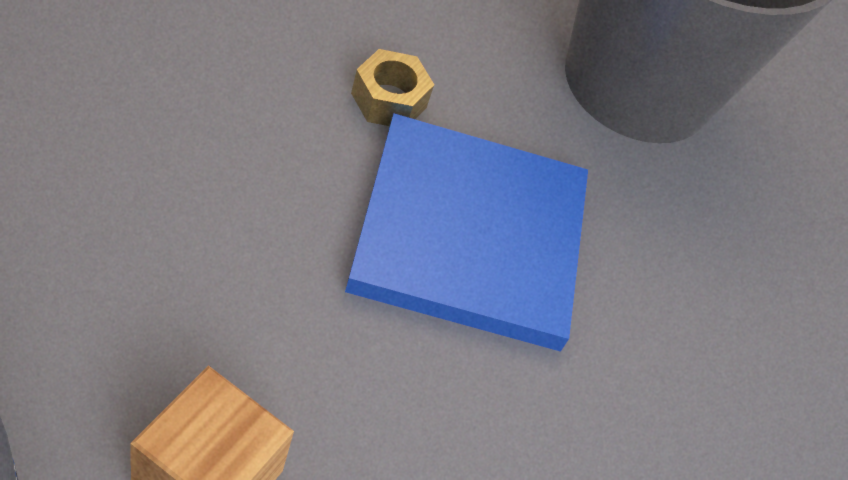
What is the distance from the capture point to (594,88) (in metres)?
0.41

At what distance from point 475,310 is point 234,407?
95 mm

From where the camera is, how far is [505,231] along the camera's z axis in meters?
0.37

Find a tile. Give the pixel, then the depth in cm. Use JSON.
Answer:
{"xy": [472, 233], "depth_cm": 36.9}

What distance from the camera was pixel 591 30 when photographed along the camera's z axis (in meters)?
0.40

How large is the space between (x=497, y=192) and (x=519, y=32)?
0.10m

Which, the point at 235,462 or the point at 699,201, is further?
the point at 699,201

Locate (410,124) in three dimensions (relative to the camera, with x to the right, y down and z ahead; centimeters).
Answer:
(-0.5, -4.3, 39.1)

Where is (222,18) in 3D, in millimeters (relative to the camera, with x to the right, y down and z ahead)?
(-78, -86, 413)

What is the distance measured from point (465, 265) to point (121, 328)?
0.373ft

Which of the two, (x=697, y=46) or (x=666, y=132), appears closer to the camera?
(x=697, y=46)

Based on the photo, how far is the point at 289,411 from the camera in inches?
12.83

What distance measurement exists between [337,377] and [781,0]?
0.23 m

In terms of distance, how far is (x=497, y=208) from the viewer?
1.239ft

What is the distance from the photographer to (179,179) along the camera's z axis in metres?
0.37

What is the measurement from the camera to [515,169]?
390 millimetres

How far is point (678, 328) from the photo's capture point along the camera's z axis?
376mm

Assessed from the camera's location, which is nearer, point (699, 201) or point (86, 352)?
point (86, 352)
